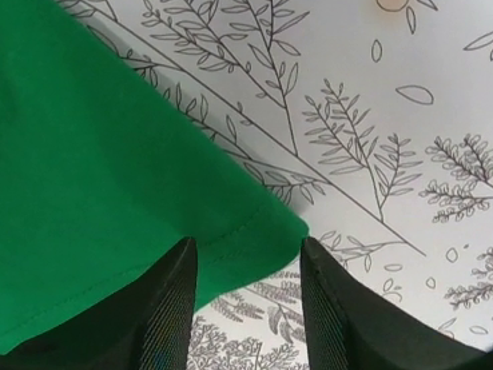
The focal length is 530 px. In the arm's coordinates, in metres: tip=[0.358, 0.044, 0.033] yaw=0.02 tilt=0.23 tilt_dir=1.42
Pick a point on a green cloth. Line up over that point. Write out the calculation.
Green cloth: at (12, 175)
Where the gripper would land: (245, 216)
Gap right in the image ≈ -0.067 m
Gap up in the image ≈ 0.016 m
Image right, in the arm's axes = (cos(yaw), sin(yaw)) = (cos(0.02), sin(0.02)) = (1.000, 0.020)
Image up, in the arm's axes = (-sin(yaw), cos(yaw)) = (-0.020, 1.000)
Move = gap right * image right + gap up * image up = -0.067 * (1.000, 0.020) + 0.016 * (-0.020, 1.000) = (-0.067, 0.015) m
Goal = tip + move = (0.358, 0.044) + (-0.067, 0.015) = (0.291, 0.059) m
Distance to move = sqrt((-0.067)^2 + 0.015^2) = 0.069 m
Lined up before moving (within 0.02 m)? 0.069 >= 0.02, so no
